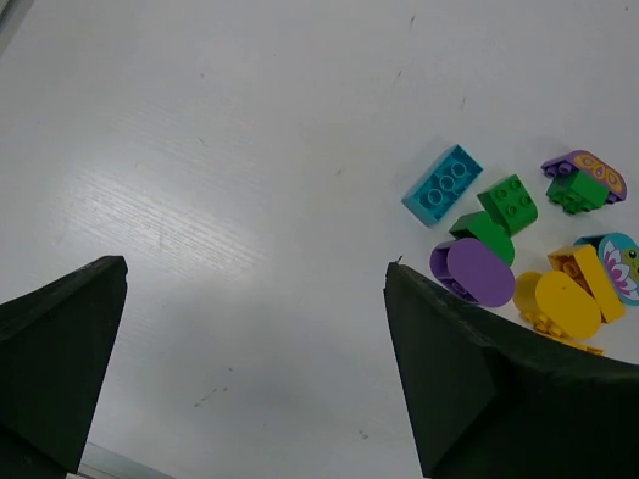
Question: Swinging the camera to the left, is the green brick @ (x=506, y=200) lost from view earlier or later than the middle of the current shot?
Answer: earlier

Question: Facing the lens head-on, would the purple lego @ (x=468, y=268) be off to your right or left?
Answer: left

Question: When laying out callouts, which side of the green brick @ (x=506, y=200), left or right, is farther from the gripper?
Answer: right

